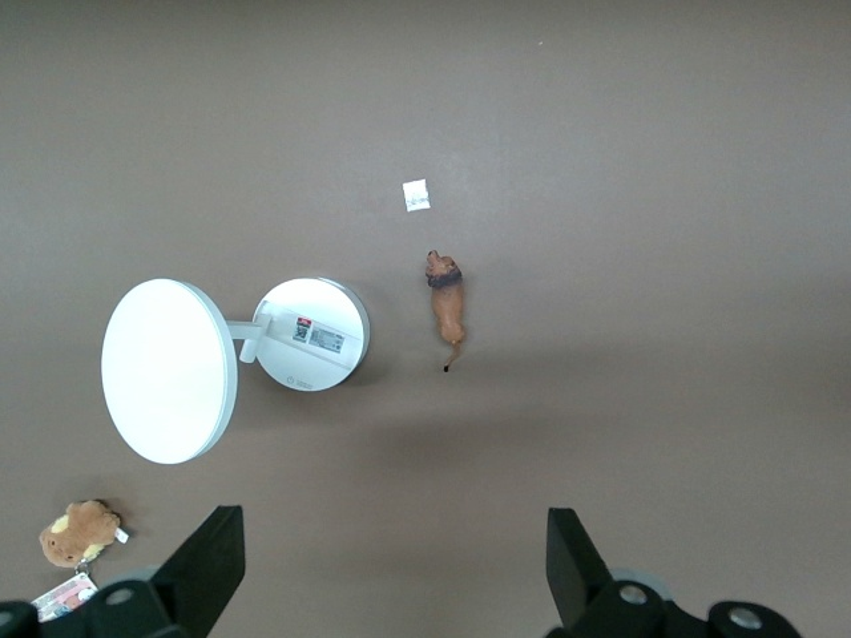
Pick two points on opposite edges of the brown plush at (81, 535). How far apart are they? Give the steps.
Real span ≈ 5.8 cm
Edge pixels: (62, 516), (98, 553)
Span in the image = √((98 - 62)² + (553 - 516)²) = 52 px
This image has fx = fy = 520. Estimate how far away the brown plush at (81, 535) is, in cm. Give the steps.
Distance = focal length × real span / span in the image = 520 × 5.8 / 52 = 58.0 cm
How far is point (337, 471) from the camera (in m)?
0.579
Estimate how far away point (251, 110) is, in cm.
53.4
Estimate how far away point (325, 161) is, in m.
0.537
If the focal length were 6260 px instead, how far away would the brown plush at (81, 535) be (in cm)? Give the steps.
Distance = focal length × real span / span in the image = 6260 × 5.8 / 52 = 698.2 cm
